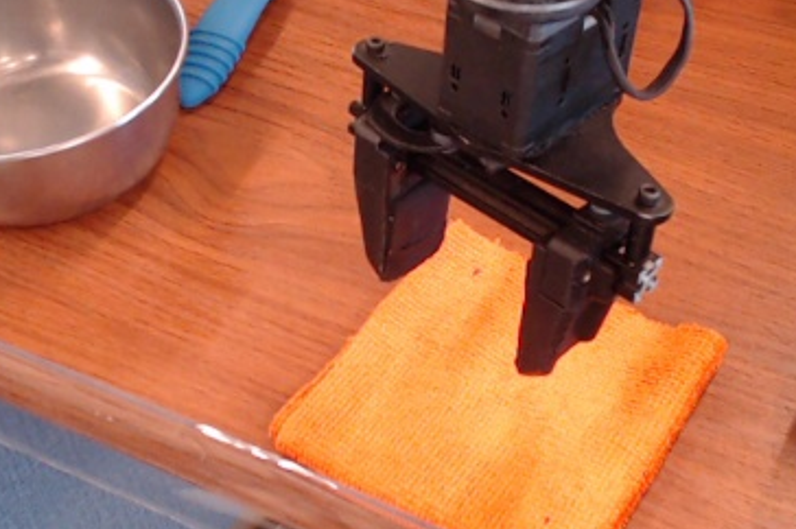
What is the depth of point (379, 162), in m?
0.357
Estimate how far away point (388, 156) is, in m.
0.354
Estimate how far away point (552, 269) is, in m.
0.322
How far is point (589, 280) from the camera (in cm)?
31.4
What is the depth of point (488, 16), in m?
0.308
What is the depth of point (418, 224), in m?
0.380
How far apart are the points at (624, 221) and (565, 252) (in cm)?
1.7
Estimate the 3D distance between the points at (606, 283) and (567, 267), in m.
0.011
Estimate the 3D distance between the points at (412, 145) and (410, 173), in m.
0.010
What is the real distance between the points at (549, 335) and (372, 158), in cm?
6.9
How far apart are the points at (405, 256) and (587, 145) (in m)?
0.078
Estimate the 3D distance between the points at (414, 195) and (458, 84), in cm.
5.5
